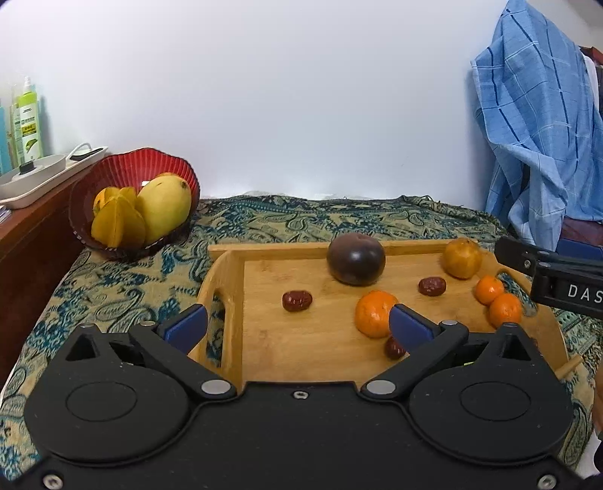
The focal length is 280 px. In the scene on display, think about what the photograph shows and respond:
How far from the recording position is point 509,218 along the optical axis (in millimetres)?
571

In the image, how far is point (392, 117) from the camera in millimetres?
575

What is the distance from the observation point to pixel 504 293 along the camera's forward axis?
240mm

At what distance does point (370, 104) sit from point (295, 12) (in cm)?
26.2

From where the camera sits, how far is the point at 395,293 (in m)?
0.290

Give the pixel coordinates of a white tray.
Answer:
(34, 185)

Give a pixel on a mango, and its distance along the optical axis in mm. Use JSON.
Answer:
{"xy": [162, 208], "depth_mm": 339}

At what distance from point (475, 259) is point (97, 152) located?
0.677m

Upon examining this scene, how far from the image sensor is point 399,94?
550mm

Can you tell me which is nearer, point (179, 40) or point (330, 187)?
point (179, 40)

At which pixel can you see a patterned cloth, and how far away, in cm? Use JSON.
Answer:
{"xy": [339, 218], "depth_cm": 47.4}

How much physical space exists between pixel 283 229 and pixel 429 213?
1.038 ft

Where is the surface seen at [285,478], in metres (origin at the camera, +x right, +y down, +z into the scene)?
(-0.002, 0.041, 0.035)

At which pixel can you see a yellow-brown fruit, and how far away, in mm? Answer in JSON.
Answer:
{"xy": [462, 258], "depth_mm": 296}

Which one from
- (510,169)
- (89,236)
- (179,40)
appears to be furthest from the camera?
(510,169)

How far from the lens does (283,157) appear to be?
1.936 feet

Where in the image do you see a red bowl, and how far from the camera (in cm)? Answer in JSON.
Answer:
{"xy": [150, 169], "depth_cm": 43.9}

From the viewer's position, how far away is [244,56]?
0.472 metres

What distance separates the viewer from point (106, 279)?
30.1cm

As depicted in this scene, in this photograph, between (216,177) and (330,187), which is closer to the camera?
(216,177)

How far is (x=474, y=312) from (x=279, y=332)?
21.4 centimetres

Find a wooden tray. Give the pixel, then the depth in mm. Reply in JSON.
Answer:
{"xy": [263, 350], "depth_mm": 220}

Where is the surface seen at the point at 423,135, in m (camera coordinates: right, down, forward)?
(0.301, -0.249, 0.605)
